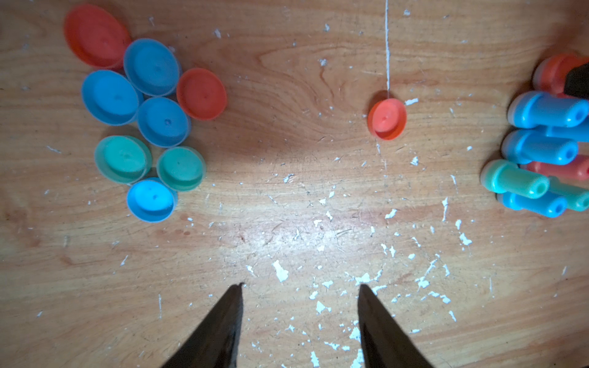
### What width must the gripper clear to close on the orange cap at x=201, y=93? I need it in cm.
Roughly 3 cm.

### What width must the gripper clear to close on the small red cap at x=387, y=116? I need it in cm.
Roughly 3 cm.

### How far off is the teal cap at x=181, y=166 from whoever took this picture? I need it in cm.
It's 13 cm away.

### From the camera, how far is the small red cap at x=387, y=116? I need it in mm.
Maybe 146 mm.

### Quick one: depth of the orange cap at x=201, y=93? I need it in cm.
Looks like 12 cm.

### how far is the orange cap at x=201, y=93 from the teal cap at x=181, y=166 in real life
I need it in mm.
Close to 43 mm.

